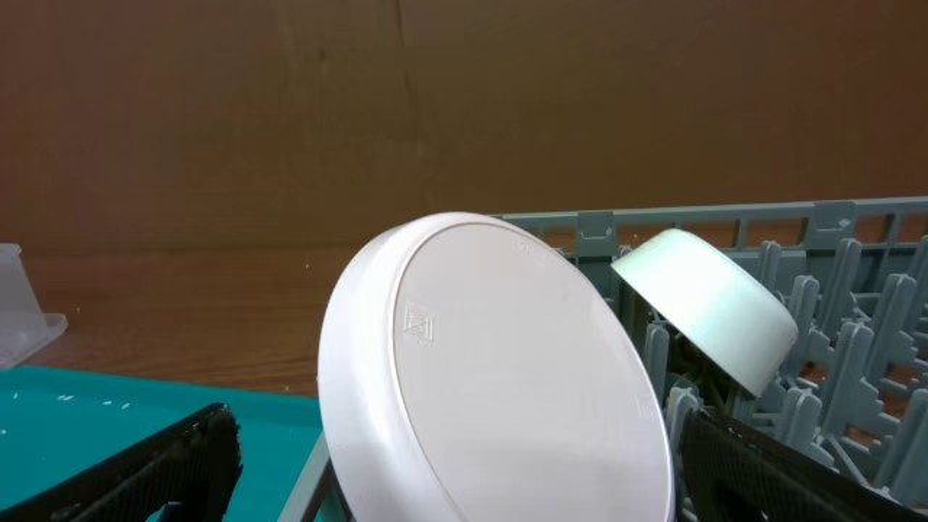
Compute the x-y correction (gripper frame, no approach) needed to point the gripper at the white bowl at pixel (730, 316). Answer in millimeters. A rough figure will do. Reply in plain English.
The in-plane displacement from the gripper axis to the white bowl at pixel (730, 316) amounts to 146 mm right and 63 mm down.
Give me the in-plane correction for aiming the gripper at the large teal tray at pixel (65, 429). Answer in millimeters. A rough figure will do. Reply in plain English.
The planar move that aligns the end effector with the large teal tray at pixel (65, 429) is 315 mm left and 207 mm down.
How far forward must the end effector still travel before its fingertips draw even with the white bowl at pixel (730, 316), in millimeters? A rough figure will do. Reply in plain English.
Measured along the approach axis, the fingertips are short of the white bowl at pixel (730, 316) by 147 mm.
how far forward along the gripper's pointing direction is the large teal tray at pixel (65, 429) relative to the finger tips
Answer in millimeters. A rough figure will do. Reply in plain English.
The remaining forward travel before the fingers are even with the large teal tray at pixel (65, 429) is 207 mm.
